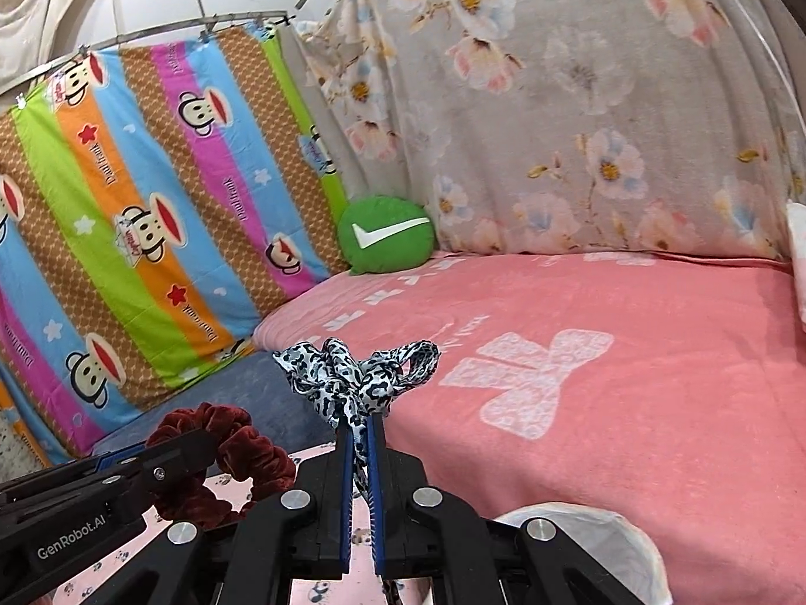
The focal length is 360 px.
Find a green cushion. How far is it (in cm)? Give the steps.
Position in the image: (376, 242)
Edge pixels: (338, 235), (434, 233)
Size in the image = sqrt((434 - 338)**2 + (235 - 233)**2) = 96 px
Physical size ~ 34.6 cm
Distance = focal length * physical size / size in the image = 360 * 34.6 / 96 = 129.8 cm
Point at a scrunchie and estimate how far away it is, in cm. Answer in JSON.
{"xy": [246, 455], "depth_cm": 15.5}
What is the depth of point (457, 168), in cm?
96.7
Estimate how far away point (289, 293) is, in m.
1.224
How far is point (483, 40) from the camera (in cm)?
63.2
